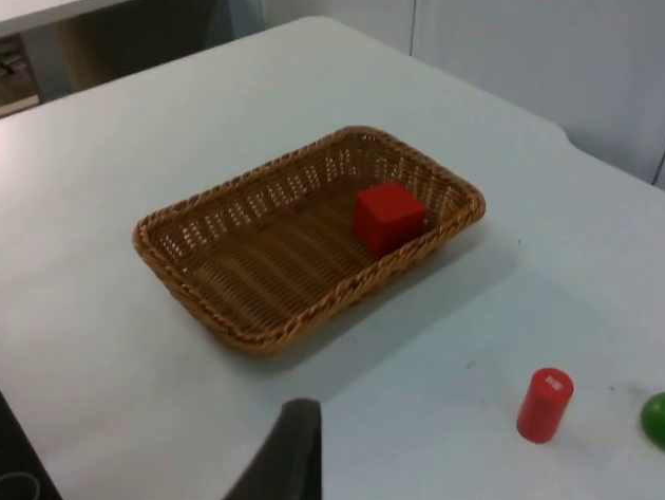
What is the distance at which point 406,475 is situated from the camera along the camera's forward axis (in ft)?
1.528

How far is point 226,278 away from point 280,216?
0.326 ft

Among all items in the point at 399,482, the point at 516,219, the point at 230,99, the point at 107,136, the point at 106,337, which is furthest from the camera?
the point at 230,99

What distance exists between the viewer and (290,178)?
661mm

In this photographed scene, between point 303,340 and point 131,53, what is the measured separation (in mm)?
1113

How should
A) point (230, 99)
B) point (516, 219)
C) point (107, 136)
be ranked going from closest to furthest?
1. point (516, 219)
2. point (107, 136)
3. point (230, 99)

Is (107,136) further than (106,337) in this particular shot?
Yes

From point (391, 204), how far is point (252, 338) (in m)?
0.193

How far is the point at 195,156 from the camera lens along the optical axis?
30.30 inches

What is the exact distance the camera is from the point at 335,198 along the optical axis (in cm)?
69.2

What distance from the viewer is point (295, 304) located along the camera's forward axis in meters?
0.573

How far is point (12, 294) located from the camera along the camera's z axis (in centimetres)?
60.0

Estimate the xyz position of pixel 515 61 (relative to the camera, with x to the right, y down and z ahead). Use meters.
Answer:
(0.235, -0.241, 0.839)

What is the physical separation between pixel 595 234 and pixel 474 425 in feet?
0.923

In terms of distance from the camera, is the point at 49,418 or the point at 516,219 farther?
the point at 516,219

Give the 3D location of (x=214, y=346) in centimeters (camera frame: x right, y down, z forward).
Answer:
(-10.2, 8.3, 55.5)

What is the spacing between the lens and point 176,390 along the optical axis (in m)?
0.520

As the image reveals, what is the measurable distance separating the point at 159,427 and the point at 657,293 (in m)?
0.461

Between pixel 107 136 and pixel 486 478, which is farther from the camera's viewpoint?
pixel 107 136

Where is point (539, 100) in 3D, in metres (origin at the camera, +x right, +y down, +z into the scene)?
(0.265, -0.190, 0.836)

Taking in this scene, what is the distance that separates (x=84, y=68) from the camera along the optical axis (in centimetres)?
143.3

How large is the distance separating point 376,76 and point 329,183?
296 millimetres

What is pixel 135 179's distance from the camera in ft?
2.411
